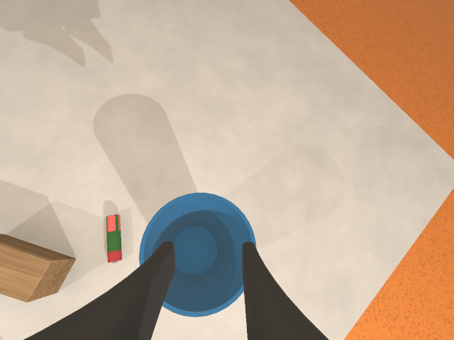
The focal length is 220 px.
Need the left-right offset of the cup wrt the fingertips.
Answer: left by 0.024 metres
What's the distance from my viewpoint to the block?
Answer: 0.189 metres
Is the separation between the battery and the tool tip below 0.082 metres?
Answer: no
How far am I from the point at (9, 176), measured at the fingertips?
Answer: 0.289 metres
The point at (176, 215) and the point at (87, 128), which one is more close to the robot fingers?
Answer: the point at (176, 215)
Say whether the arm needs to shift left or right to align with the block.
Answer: left
